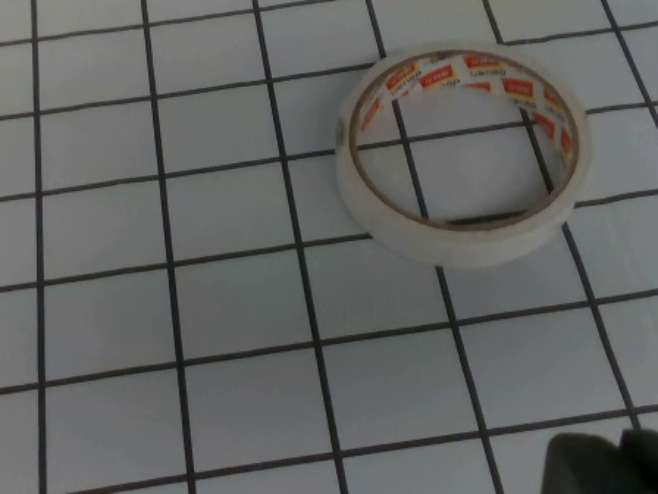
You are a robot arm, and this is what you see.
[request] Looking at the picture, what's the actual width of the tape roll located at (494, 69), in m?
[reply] 0.102 m
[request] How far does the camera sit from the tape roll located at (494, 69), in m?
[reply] 0.394 m
